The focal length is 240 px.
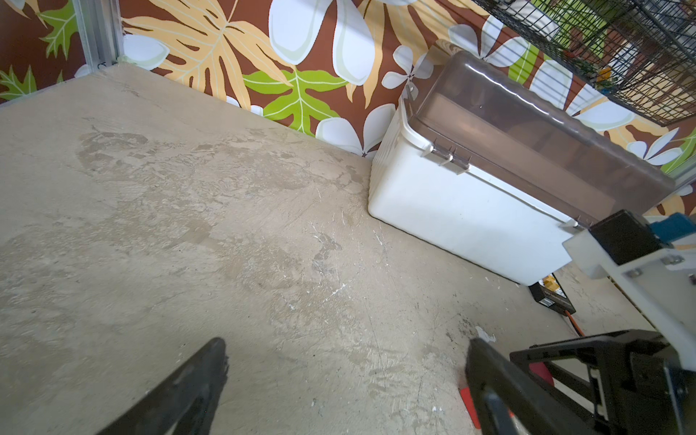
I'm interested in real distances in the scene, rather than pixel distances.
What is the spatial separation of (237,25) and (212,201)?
30.5 cm

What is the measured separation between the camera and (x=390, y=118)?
0.500 meters

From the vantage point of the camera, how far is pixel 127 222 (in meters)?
0.220

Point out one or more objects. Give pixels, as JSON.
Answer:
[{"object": "slab", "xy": [468, 403]}]

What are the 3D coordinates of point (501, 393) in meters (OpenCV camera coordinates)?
(0.048, 0.052, 0.075)

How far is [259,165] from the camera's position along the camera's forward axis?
349mm

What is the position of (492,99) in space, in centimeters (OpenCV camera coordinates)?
(15.6, -11.6, 26.2)

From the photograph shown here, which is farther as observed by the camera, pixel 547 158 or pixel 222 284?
pixel 547 158

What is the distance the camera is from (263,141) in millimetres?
396

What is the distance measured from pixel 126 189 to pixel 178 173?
2.03 inches

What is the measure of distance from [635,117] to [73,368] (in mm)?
902

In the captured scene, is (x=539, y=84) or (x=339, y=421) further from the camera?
(x=539, y=84)

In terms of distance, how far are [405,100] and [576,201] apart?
0.842 feet

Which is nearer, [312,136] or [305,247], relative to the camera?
[305,247]

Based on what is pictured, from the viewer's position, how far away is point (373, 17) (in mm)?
398

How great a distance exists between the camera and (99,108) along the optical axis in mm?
299

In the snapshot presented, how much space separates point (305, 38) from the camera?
413 mm

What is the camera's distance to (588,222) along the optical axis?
316 mm
